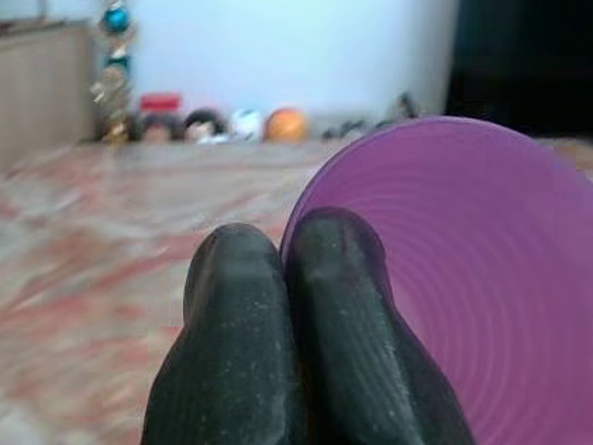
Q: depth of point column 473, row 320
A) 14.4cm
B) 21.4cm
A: A
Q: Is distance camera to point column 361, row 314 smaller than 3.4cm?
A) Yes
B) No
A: B
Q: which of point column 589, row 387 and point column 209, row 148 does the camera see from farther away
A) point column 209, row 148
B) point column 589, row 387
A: A
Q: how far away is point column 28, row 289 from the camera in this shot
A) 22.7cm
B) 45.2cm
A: B
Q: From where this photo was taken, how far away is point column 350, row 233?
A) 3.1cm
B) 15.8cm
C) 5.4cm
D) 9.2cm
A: D
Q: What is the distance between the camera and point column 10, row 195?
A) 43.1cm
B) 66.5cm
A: B
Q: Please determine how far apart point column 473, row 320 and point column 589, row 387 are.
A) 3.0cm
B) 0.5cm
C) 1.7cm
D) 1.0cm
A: A
